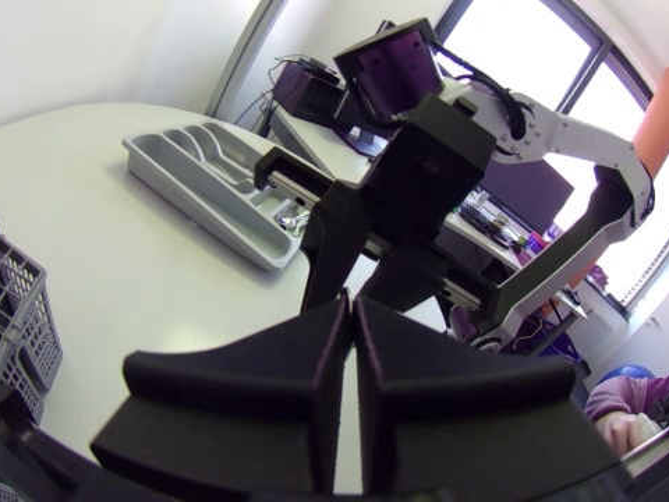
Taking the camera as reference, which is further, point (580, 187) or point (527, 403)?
point (580, 187)

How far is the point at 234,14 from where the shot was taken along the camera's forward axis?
87.0 cm

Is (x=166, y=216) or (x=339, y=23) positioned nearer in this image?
(x=166, y=216)

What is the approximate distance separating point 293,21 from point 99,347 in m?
1.660

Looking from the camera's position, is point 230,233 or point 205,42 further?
point 205,42

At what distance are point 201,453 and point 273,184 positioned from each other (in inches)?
6.19

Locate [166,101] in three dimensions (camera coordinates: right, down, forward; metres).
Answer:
(-0.587, -0.500, 0.887)

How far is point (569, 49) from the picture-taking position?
1.566 meters

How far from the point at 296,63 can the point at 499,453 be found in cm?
145.4

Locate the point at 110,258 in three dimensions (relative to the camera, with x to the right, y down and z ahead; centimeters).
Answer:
(-28.5, 1.5, 33.0)

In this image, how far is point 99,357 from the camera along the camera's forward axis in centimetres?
24.0

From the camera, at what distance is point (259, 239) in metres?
0.521

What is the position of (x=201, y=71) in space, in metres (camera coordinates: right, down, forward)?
(-0.503, -0.648, 0.957)

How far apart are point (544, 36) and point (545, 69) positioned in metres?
0.268

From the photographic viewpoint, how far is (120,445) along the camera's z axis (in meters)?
0.030

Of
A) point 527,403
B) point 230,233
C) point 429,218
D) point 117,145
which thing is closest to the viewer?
point 527,403

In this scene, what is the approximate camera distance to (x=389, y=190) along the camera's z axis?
15.6cm

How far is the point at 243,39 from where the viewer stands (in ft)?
2.368

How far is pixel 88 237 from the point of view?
0.327 meters

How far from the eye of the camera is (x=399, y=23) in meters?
1.616

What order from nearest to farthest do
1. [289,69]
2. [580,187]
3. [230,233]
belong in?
[230,233] → [289,69] → [580,187]

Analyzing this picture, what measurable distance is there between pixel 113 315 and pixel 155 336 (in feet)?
0.179

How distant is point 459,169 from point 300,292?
38.2cm
